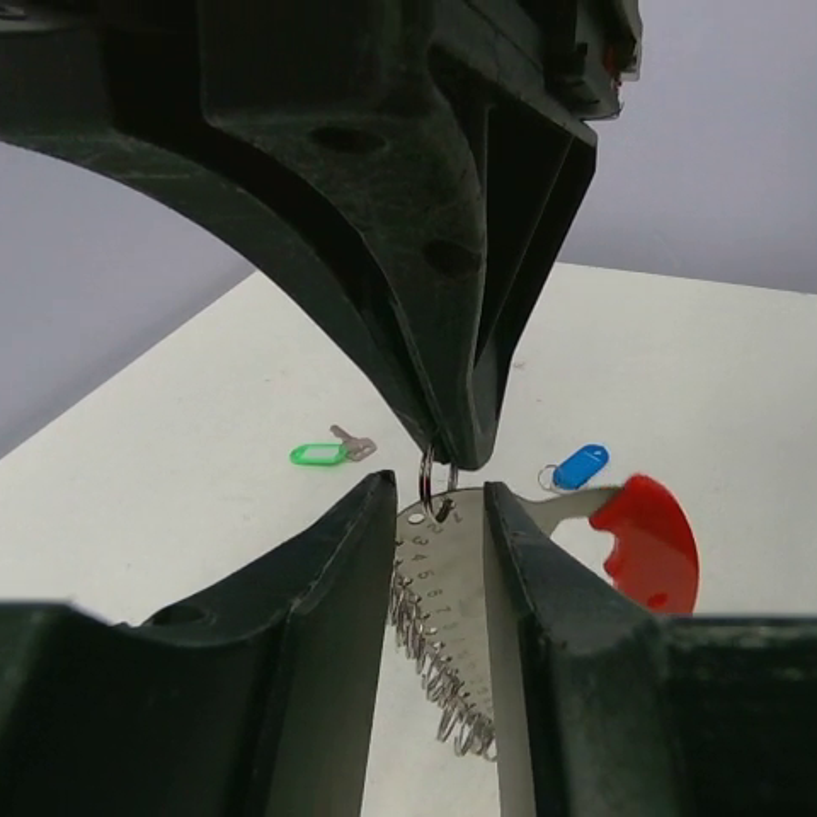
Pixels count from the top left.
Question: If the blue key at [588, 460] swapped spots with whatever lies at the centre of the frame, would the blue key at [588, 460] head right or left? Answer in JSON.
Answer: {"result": "left"}

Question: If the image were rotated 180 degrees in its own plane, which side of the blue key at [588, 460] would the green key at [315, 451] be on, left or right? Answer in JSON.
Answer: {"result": "right"}

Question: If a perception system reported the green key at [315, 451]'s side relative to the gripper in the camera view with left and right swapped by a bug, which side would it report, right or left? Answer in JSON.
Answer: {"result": "right"}

